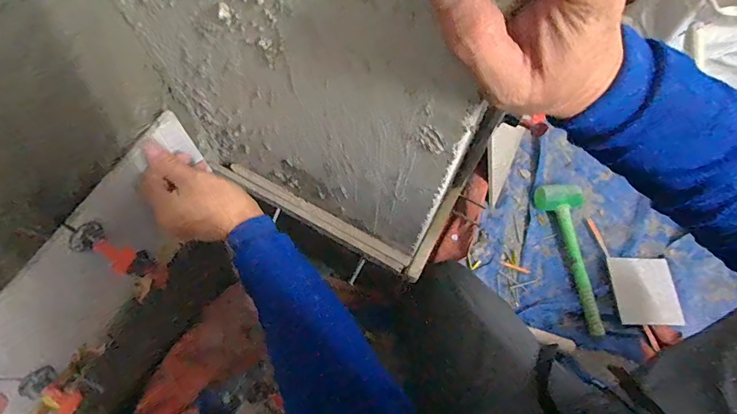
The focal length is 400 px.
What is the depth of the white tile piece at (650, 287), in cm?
89.0
